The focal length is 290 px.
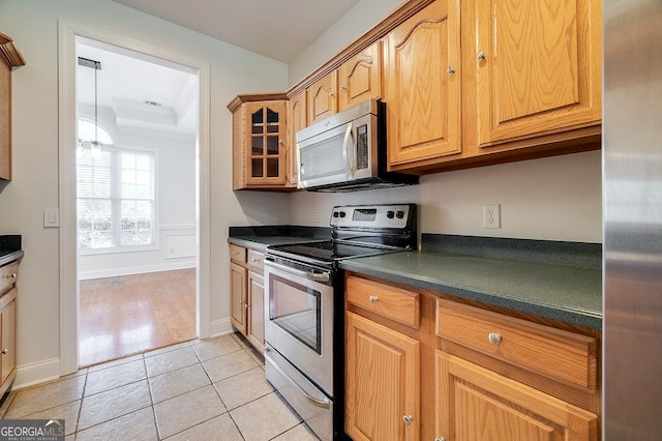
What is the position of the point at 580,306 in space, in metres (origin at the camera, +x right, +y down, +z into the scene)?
(0.58, 0.20, 0.66)

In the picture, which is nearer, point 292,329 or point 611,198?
point 611,198

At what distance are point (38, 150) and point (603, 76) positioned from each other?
2.79m

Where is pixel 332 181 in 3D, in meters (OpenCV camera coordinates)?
(0.01, -0.24, 1.78)

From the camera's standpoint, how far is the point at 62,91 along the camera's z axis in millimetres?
1943

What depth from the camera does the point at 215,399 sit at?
1683mm

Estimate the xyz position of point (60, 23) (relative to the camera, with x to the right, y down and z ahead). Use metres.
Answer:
(-1.84, -1.34, 1.94)

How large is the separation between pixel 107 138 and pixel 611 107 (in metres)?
6.22

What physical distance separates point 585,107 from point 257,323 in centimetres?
214

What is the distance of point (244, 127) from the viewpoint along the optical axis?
2508mm

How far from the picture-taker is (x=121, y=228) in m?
5.04

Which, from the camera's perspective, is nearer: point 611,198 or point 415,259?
point 611,198

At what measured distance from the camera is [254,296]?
2.17m

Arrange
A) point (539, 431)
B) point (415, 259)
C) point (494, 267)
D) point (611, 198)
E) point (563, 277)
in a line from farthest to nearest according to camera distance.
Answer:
1. point (415, 259)
2. point (494, 267)
3. point (563, 277)
4. point (539, 431)
5. point (611, 198)

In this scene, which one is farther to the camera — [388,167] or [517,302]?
[388,167]

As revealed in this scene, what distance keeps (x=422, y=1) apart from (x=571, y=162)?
0.95m

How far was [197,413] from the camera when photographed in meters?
1.56

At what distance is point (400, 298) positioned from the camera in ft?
3.51

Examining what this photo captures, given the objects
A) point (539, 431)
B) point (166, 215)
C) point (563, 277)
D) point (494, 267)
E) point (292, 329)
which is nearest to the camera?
point (539, 431)

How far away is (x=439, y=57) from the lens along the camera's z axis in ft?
4.10

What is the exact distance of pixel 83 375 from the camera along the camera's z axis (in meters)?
1.94

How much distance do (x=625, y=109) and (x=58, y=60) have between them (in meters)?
2.89

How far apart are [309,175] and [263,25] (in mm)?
1469
